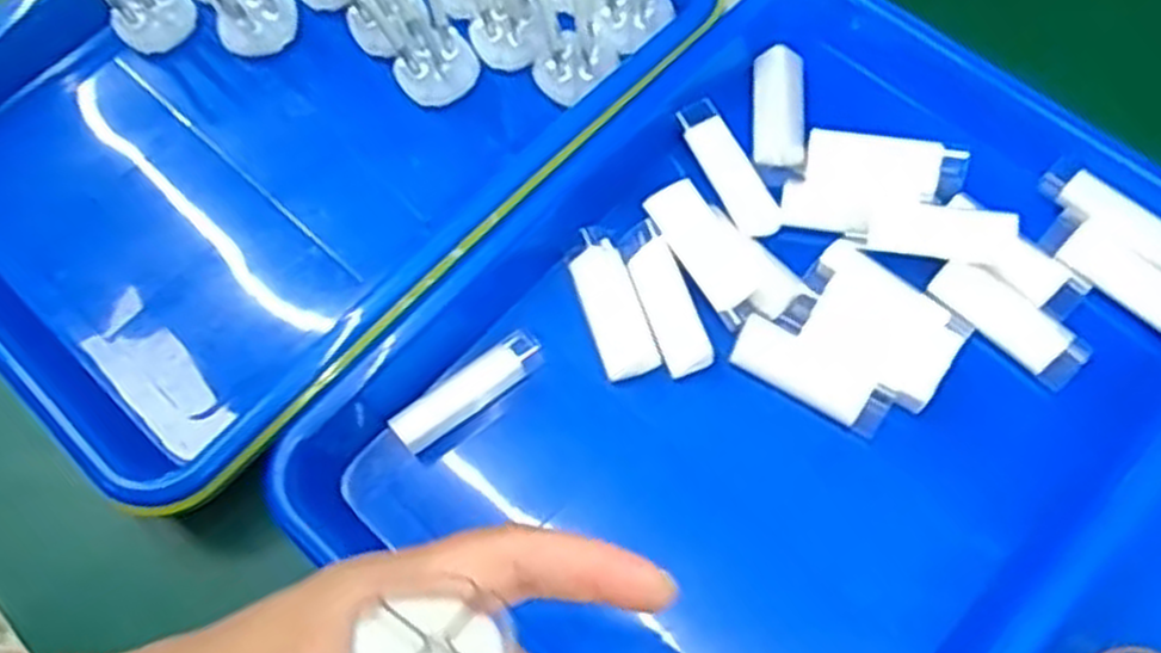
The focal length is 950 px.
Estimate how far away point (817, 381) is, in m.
0.364
